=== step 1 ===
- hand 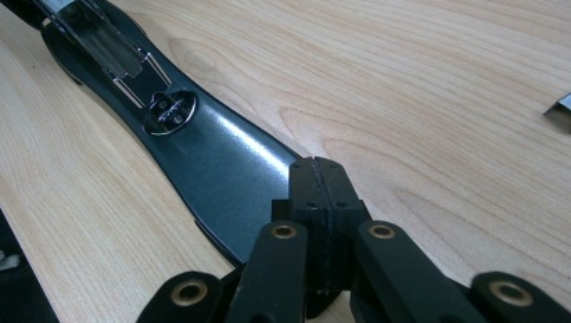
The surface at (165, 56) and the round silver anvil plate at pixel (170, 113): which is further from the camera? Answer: surface at (165, 56)
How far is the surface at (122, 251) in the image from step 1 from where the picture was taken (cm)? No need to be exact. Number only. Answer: 13
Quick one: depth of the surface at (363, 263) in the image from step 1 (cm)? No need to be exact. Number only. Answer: 6
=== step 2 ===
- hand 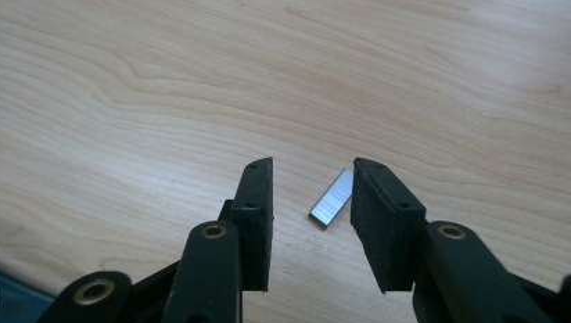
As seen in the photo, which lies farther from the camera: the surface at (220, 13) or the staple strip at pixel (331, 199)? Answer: surface at (220, 13)
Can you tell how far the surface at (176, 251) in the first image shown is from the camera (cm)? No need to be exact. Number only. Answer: 13
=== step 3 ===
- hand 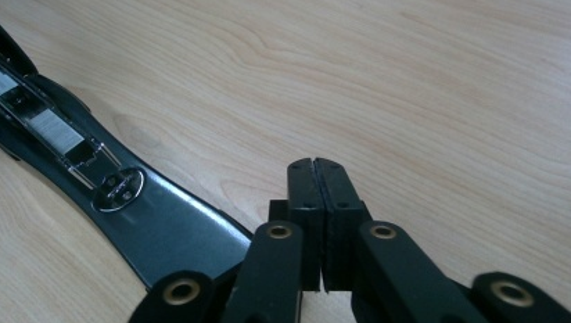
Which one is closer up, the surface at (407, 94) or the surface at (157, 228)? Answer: surface at (157, 228)
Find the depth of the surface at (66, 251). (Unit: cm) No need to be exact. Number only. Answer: 16
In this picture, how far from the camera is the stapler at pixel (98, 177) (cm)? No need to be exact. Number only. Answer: 15
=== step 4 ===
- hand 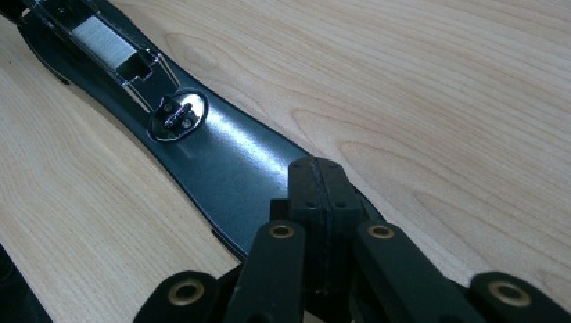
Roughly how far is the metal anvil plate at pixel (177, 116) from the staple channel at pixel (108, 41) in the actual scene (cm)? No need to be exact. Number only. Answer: 4
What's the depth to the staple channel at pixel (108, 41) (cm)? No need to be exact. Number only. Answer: 12
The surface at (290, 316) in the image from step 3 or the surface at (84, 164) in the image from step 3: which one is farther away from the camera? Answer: surface at (84, 164) in the image from step 3
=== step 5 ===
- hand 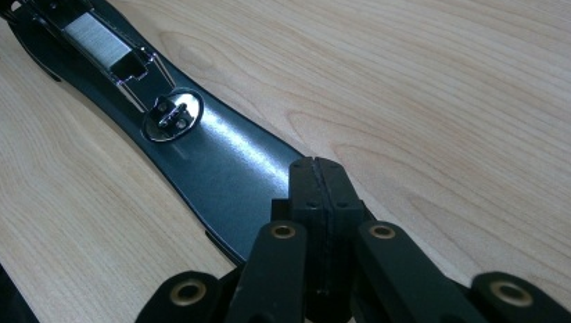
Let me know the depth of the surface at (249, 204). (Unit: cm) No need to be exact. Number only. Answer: 10
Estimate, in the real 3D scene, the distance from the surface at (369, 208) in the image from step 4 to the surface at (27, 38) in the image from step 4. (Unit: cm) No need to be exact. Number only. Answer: 21
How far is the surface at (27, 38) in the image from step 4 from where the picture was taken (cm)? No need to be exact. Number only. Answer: 17
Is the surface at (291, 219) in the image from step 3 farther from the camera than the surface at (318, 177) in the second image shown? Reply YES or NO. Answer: NO
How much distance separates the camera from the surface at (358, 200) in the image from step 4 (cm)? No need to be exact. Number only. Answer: 8
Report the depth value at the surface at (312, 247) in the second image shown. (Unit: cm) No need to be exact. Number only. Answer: 17
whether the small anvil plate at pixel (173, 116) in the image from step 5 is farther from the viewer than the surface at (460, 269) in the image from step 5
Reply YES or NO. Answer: YES
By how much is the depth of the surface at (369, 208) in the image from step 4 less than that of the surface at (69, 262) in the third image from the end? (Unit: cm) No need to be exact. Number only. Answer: 4
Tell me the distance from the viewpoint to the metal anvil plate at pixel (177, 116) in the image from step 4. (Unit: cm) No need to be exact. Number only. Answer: 13
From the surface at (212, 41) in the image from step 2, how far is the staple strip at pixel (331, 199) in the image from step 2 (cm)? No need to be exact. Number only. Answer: 15
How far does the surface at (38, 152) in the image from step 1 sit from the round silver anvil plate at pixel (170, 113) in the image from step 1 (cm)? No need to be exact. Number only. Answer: 9
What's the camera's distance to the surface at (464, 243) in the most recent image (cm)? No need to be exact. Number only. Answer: 12
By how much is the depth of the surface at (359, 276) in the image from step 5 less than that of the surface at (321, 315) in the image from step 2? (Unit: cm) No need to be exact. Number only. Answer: 8
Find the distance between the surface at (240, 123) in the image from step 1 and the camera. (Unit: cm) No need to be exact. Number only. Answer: 14
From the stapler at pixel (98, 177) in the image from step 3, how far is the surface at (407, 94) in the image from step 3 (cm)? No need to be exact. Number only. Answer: 20
